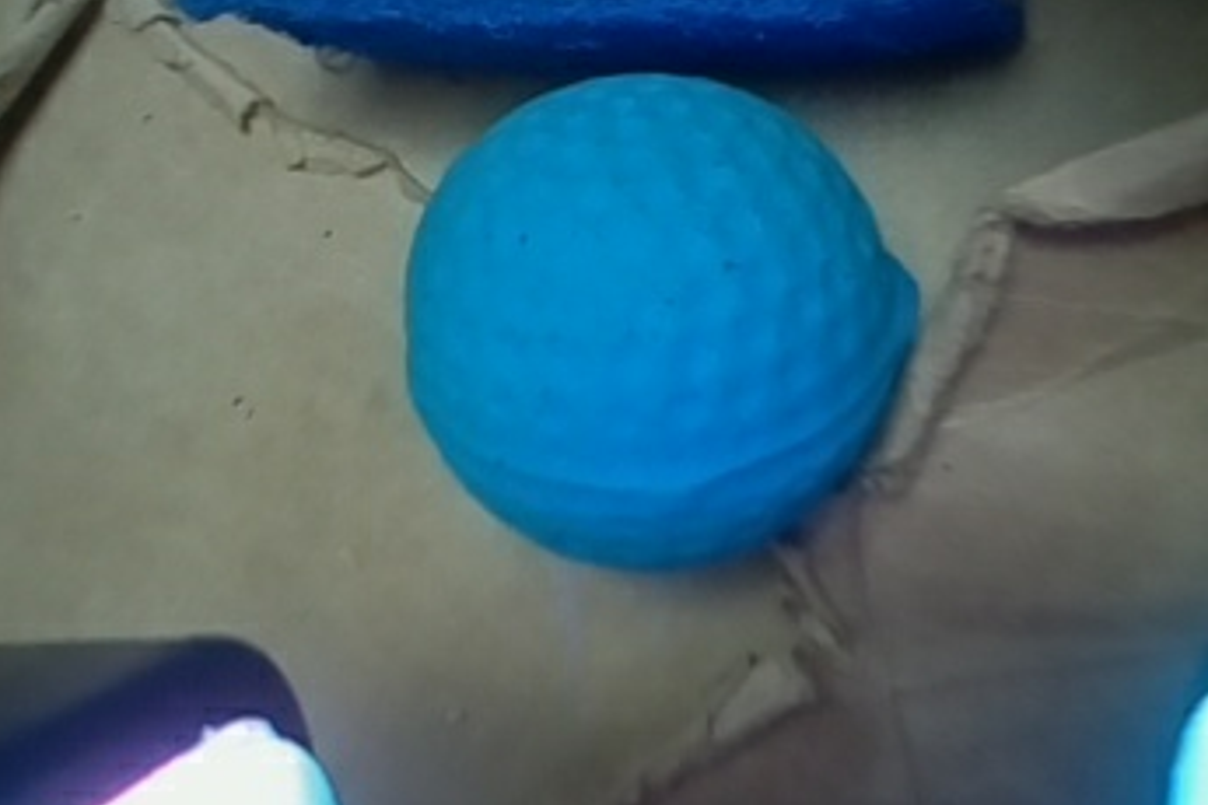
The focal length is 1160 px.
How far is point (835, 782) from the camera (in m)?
0.11
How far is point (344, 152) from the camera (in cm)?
12.6
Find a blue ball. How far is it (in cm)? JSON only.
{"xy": [660, 302], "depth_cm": 8.1}
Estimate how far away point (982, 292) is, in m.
0.10
